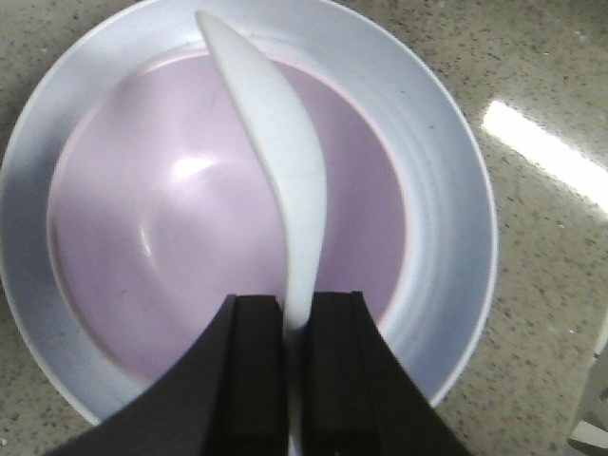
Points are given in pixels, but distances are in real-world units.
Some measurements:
<question>Find the distance between the spot at pixel [446, 327] and the spot at pixel [141, 395]. Use a full sentence.</question>
<answer>The spot at pixel [446, 327] and the spot at pixel [141, 395] sit about 18.7 centimeters from each other.</answer>
<question>what is distance of the spot at pixel [446, 327] to the camera
Use a full sentence.</question>
<answer>The camera's distance to the spot at pixel [446, 327] comes out to 23.0 centimeters.</answer>
<question>Taking depth into account, what's the distance between the spot at pixel [230, 210] and the spot at pixel [421, 130]? Use a full sentence.</question>
<answer>The actual distance between the spot at pixel [230, 210] and the spot at pixel [421, 130] is close to 11.3 centimeters.</answer>
<question>How far away from the viewer does the spot at pixel [222, 423] sit? Use a full sentence.</question>
<answer>The camera's distance to the spot at pixel [222, 423] comes out to 7.3 centimeters.</answer>
<question>Tell which is farther away: the spot at pixel [421, 130] or the spot at pixel [300, 160]. Use a full sentence.</question>
<answer>Ranking the spot at pixel [421, 130] and the spot at pixel [300, 160] by depth, the farther comes out as the spot at pixel [421, 130].</answer>
